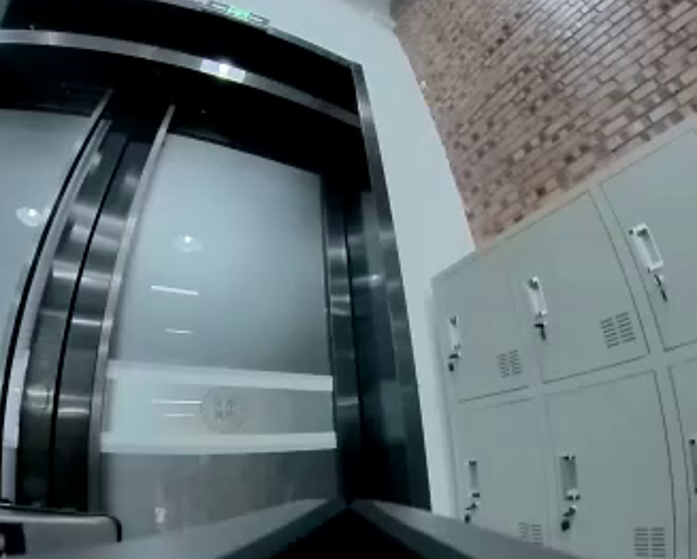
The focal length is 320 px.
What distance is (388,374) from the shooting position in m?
0.921

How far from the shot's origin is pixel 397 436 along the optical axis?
83.0cm

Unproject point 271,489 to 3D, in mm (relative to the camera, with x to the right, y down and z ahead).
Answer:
(-219, 570, 752)

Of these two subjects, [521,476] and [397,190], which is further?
[397,190]

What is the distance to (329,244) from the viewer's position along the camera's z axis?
121.3 centimetres

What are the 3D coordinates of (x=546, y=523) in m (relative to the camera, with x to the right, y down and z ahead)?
(0.469, 0.551, 0.536)

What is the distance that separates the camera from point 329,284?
1136mm

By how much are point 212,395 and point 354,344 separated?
497 millimetres

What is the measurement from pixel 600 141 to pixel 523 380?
38.88 inches

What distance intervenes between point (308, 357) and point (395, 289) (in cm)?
35.3

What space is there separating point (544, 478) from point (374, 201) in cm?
101.3

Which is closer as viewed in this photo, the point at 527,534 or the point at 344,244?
the point at 527,534

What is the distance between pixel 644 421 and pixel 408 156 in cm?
129.8

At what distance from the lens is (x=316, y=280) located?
1.120m

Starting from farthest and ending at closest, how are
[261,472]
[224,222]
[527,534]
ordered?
[224,222] > [261,472] > [527,534]

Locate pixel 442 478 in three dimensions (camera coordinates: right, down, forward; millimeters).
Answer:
(274, 570, 791)

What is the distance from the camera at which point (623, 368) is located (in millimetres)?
519

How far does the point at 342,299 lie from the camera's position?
3.717 feet

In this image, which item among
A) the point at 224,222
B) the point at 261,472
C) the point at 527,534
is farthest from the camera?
the point at 224,222

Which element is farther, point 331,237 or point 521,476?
point 331,237

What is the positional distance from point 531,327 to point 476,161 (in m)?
1.101

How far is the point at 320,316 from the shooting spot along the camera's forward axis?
106.7 centimetres

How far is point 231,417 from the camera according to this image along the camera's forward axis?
79.4cm
